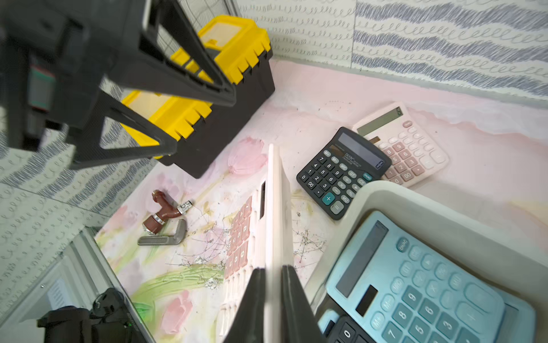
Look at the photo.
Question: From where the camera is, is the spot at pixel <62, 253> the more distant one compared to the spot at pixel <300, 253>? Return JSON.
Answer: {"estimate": true}

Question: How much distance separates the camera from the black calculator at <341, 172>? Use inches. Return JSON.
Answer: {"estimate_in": 14.8}

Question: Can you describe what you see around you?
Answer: A table with a floral covering holds a black calculator, a pale calculator, a few small metal items and a black and yellow toolbox. A white tub with more calculators sits to the right. My gripper has a thin, pale object between its fingers, and a patterned wall or curtain is in the background.

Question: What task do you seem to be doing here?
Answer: Moving calculators with a gripper

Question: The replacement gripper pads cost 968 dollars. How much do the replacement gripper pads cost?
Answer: The replacement gripper pads cost 968 dollars.

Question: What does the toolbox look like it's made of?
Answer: The toolbox looks like it's made of plastic.

